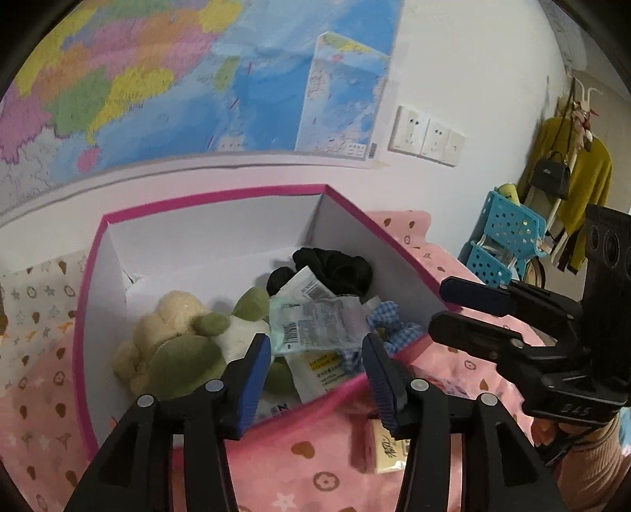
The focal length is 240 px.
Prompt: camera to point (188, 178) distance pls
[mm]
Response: around 255 mm

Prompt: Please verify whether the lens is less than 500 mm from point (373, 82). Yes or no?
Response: yes

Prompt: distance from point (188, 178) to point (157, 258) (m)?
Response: around 0.107 m

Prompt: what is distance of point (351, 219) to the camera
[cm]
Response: around 29.6 cm

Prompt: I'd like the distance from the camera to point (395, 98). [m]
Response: around 0.304 m

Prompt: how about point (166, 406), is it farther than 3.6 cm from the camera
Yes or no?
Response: yes

